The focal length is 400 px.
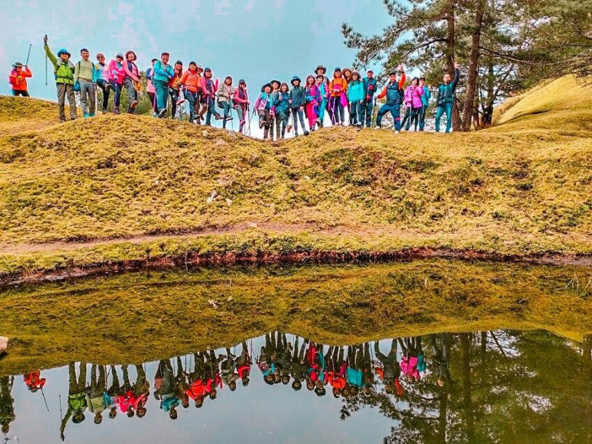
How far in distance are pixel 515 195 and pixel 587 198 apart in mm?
2226

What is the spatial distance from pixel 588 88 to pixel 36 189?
36111mm

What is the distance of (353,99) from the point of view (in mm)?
19297

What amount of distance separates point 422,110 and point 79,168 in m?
15.7

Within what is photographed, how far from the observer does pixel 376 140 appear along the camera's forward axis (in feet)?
62.0

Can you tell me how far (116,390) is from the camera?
16.8 feet

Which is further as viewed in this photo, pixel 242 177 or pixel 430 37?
pixel 430 37

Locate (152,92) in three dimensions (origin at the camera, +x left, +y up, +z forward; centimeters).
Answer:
(643, 581, 1778)

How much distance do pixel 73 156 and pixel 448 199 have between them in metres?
15.1

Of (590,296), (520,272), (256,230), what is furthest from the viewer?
(256,230)

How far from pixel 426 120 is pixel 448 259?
91.4 ft

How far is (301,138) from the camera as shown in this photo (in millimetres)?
20250

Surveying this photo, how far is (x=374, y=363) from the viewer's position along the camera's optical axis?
571 centimetres

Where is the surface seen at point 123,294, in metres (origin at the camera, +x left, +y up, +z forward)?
(3.93, -1.66, 9.08)

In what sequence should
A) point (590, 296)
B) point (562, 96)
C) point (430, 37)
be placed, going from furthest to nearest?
1. point (562, 96)
2. point (430, 37)
3. point (590, 296)

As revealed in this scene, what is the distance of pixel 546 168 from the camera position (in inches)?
619

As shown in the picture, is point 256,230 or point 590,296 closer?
point 590,296

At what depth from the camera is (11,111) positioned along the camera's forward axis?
25.2 metres

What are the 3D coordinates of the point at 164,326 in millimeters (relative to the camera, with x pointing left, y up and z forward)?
(2353, -1856, 7090)

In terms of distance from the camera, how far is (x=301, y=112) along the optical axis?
64.4 feet

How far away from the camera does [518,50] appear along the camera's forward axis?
2178 cm

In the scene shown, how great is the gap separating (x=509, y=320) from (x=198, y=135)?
1612 cm

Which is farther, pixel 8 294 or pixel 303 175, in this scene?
pixel 303 175
